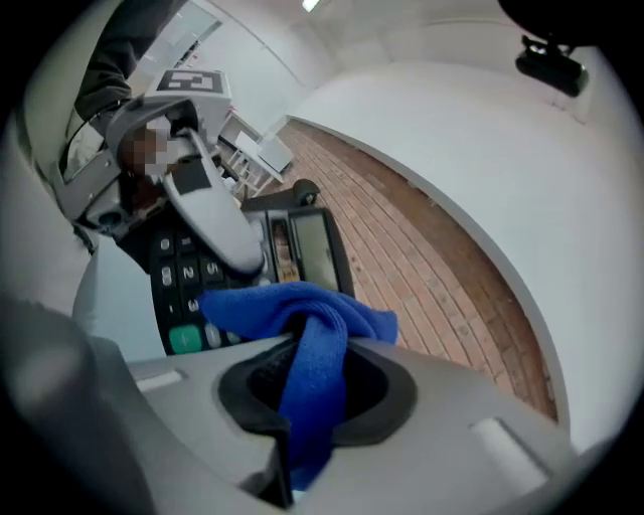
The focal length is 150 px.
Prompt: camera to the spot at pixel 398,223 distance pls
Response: 684 mm

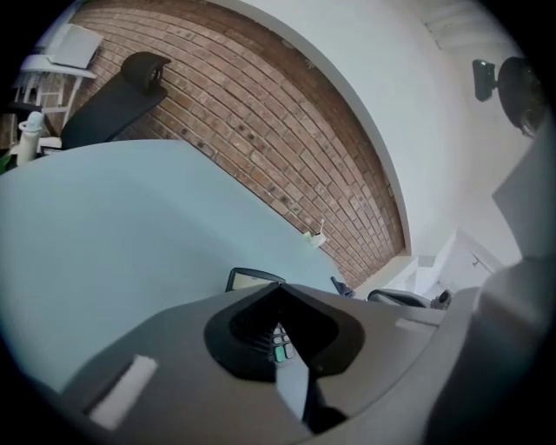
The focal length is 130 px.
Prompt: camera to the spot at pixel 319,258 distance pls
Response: 745 mm

